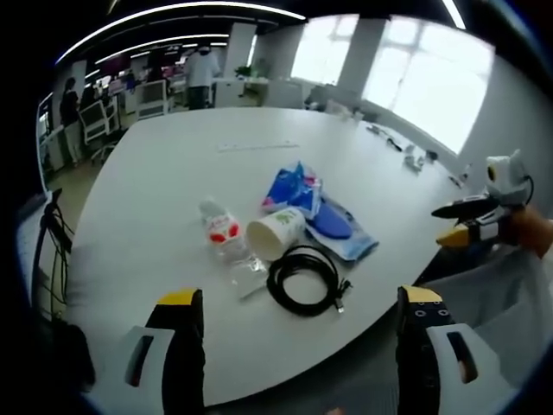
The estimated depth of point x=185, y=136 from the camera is fifty-six centimetres.
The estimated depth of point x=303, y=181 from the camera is forty centimetres.
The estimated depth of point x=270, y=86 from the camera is one hundred seventy centimetres.
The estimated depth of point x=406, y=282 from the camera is thirty-one centimetres.
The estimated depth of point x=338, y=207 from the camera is forty-two centimetres.
